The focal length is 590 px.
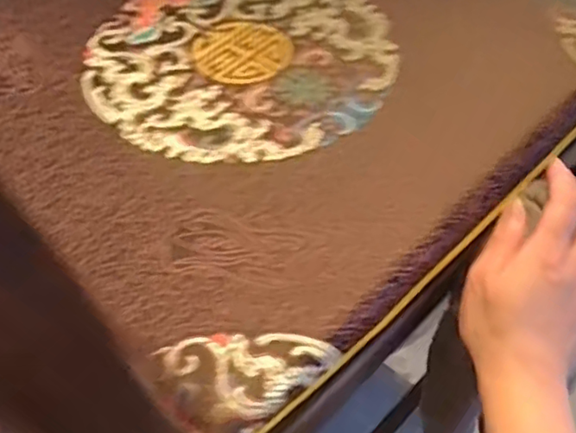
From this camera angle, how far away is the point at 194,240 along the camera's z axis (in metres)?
0.368

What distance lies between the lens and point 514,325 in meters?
0.327

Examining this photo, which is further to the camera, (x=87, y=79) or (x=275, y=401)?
(x=87, y=79)

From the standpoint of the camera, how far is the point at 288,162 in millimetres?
402

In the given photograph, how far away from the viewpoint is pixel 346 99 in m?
0.433

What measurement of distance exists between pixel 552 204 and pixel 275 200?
17.2 cm

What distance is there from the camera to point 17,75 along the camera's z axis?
460mm

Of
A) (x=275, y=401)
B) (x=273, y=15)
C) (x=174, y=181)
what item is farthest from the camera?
(x=273, y=15)

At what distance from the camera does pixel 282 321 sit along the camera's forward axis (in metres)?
0.328

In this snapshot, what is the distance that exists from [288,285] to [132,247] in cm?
10.0

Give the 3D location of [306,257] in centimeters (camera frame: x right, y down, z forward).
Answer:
(1.1, 2.5, 35.2)

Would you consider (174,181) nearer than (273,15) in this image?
Yes

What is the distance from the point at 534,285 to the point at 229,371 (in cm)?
18.0

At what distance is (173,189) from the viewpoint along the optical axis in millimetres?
393

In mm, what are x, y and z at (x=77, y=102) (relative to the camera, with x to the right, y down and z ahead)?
(-147, -79, 444)

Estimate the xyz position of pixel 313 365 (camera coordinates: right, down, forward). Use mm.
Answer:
(14, 81, 315)

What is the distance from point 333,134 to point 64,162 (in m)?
0.179

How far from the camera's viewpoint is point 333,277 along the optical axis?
1.121ft

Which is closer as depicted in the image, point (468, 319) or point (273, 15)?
point (468, 319)

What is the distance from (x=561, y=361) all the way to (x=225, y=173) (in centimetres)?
23.9

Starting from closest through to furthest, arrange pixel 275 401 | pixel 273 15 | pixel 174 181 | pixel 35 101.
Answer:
pixel 275 401, pixel 174 181, pixel 35 101, pixel 273 15

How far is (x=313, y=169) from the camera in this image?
39.5cm

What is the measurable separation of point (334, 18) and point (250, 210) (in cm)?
19.6
